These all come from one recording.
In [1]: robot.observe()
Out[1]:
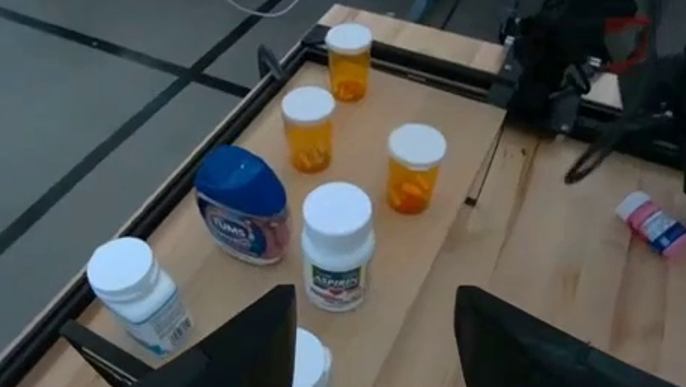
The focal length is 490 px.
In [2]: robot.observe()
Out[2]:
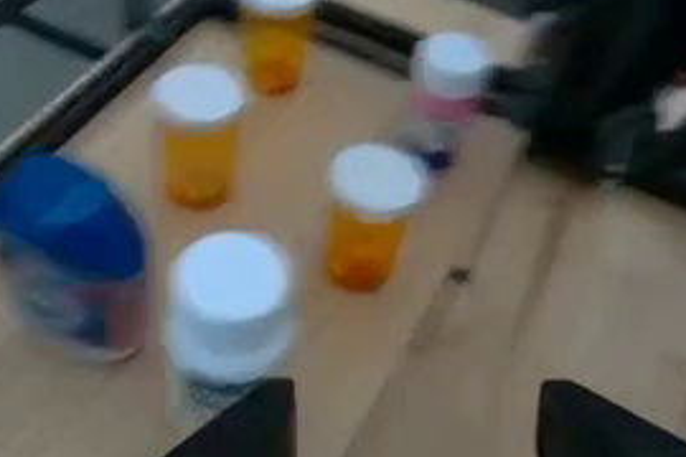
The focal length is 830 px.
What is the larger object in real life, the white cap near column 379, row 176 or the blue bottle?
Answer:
blue bottle
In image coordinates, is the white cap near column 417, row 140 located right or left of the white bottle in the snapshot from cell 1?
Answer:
right
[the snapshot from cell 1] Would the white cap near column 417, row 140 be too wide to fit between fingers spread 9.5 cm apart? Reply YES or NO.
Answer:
NO.
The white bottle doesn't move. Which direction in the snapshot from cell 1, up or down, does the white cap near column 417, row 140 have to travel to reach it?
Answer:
down
